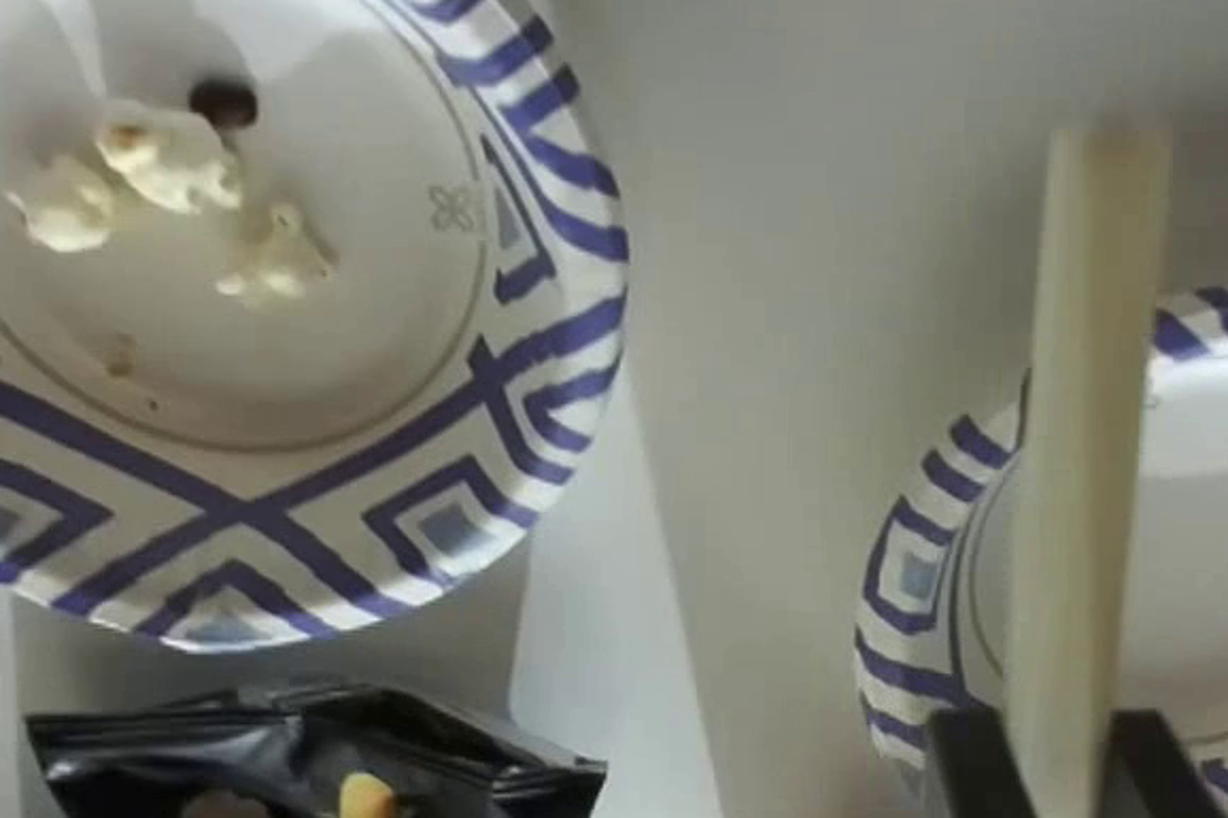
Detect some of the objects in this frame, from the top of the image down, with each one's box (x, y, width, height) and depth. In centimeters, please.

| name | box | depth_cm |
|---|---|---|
| popcorn piece | [96, 100, 148, 115] | 27.0 |
| popcorn piece | [6, 155, 111, 98] | 27.4 |
| popcorn piece | [217, 202, 117, 106] | 28.7 |

